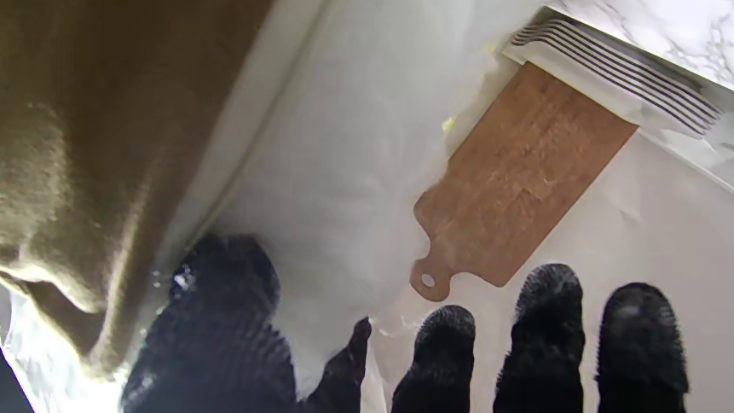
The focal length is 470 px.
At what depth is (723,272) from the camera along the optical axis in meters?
0.446

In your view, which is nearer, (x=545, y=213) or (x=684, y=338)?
(x=684, y=338)

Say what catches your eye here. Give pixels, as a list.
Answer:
- white pillow (358,120)
- brown pillowcase (17,95)

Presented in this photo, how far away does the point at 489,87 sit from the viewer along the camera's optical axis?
1.955 feet

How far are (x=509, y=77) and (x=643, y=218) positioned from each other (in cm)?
23.2

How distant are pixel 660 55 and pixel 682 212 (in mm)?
162

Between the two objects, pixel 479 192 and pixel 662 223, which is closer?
pixel 662 223

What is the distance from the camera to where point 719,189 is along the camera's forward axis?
46.0 centimetres

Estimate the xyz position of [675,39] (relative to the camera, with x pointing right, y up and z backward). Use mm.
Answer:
(280, 150, -421)

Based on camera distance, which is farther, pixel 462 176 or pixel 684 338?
pixel 462 176

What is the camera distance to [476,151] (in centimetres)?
59.0

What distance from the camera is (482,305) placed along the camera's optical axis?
556 mm

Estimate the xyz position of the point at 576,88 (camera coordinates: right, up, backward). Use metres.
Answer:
(0.244, 0.136, -0.543)

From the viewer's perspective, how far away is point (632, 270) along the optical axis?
485 millimetres

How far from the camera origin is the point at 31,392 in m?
0.994

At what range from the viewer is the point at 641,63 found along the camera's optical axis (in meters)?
0.505

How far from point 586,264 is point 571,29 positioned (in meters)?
0.275

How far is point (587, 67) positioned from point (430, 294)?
327mm
